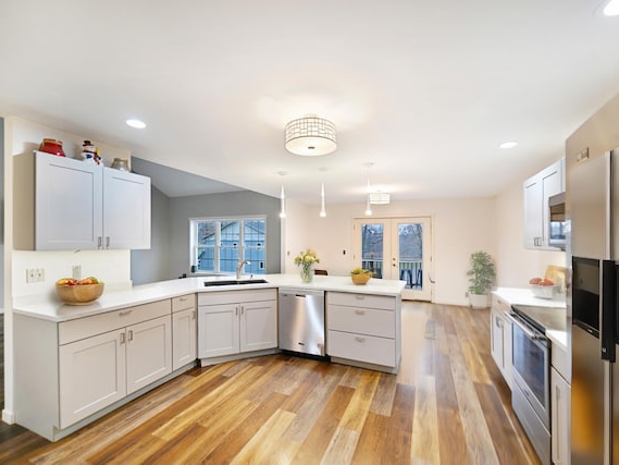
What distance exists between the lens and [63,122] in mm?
2241

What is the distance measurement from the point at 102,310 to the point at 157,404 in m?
0.95

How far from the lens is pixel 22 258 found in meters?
2.21

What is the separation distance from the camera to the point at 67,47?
4.49ft

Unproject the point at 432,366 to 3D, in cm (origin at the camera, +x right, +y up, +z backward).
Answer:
(140, -152, -304)

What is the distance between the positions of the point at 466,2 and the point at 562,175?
1565 millimetres

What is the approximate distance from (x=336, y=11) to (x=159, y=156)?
2.60m

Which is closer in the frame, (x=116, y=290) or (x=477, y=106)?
(x=477, y=106)

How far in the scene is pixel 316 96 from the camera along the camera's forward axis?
69.9 inches

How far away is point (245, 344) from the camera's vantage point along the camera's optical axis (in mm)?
3252

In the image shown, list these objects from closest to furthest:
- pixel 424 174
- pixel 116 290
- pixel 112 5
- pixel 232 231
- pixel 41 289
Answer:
1. pixel 112 5
2. pixel 41 289
3. pixel 116 290
4. pixel 424 174
5. pixel 232 231

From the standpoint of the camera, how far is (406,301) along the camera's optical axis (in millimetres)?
6314

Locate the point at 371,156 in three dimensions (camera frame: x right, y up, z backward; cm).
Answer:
(70, 86, -303)

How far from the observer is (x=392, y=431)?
6.57ft

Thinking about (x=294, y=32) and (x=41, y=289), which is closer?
(x=294, y=32)

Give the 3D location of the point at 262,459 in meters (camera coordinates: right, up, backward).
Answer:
(-0.30, -1.47, -1.77)

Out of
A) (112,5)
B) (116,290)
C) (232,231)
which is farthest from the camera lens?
(232,231)

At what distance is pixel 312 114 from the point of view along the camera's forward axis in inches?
79.9

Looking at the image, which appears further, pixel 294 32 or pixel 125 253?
pixel 125 253

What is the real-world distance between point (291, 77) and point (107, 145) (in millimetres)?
2227

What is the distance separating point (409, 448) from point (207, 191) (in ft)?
22.0

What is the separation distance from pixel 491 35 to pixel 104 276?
11.6ft

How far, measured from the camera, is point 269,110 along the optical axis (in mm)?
1983
